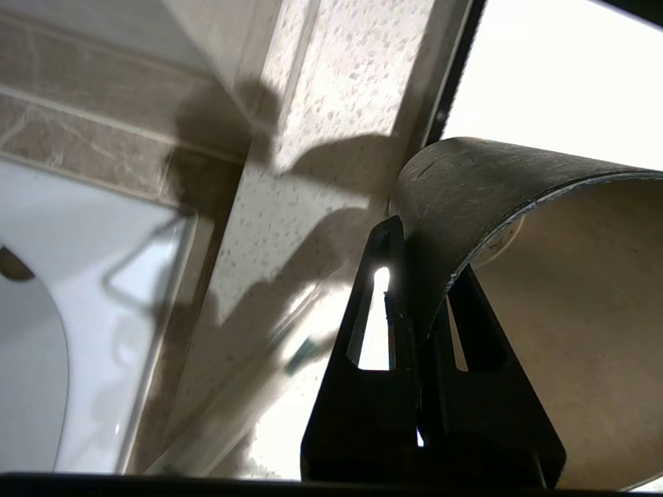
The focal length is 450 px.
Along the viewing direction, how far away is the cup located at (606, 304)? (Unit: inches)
5.8 in.
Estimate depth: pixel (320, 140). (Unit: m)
0.312 m.
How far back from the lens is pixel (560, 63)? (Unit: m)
0.249 m.
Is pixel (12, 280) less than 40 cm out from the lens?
No.
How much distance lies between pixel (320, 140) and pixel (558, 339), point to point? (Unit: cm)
21.0 cm.
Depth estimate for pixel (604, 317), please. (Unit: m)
0.146 m.
